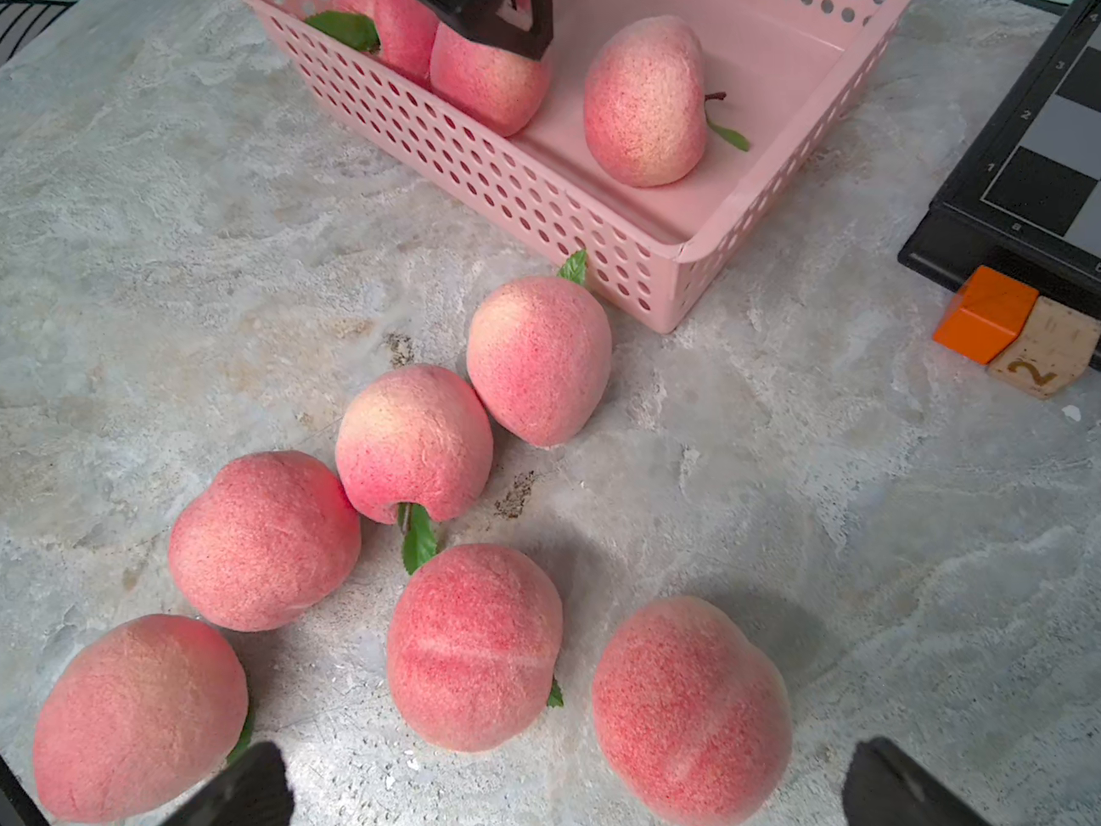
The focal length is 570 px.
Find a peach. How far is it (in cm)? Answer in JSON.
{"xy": [692, 710], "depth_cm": 20.1}
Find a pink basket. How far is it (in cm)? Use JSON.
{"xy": [794, 10], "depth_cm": 38.1}
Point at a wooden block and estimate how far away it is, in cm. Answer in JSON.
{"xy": [1043, 360], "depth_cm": 27.3}
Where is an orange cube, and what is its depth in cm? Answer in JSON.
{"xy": [986, 314], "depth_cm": 28.0}
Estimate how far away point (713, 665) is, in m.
0.21
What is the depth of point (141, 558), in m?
0.32
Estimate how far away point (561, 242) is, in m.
0.32
